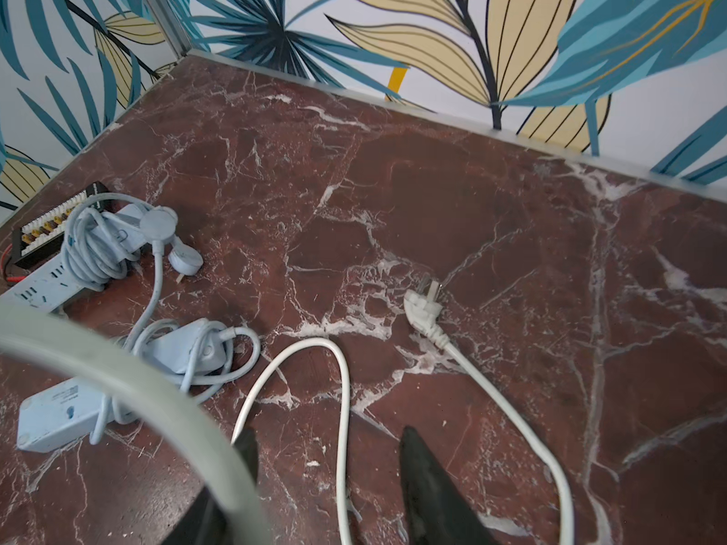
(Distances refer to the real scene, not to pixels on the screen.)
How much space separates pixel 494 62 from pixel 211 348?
0.423 metres

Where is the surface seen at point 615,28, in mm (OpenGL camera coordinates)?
(226, 207, -304)

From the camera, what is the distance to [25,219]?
0.431 metres

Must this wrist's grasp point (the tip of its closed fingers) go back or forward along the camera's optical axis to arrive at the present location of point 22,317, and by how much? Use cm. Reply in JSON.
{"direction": "back", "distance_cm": 4.4}

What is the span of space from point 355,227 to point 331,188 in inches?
2.64

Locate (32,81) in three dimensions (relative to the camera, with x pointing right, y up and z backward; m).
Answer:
(-0.568, 0.306, -0.453)

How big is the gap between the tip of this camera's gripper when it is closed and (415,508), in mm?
29

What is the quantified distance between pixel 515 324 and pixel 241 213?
1.100ft

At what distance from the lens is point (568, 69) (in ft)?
1.128

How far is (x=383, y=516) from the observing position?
0.806ft

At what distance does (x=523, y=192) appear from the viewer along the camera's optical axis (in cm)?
36.0

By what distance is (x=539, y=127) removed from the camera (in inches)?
15.86

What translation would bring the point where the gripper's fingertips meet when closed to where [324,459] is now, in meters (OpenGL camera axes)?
(-0.024, -0.102, -0.169)

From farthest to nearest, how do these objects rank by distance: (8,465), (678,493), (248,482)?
1. (8,465)
2. (678,493)
3. (248,482)

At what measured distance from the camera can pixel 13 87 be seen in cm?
43.7

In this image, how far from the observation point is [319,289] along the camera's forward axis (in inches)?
13.08

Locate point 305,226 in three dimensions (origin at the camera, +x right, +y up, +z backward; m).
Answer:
(-0.074, 0.053, -0.369)

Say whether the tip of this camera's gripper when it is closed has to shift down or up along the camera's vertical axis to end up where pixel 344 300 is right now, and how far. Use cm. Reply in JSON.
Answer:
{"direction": "up", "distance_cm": 2.2}

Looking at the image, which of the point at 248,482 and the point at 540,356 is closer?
the point at 248,482

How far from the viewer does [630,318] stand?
0.294 metres

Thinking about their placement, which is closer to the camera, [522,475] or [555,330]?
[522,475]

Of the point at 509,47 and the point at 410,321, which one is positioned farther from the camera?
the point at 509,47

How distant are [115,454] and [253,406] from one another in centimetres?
14.6

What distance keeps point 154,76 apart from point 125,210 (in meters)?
0.474

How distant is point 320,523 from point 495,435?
15.6 cm

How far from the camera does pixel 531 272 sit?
32.0cm

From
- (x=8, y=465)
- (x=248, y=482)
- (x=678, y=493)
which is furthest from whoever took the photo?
(x=8, y=465)
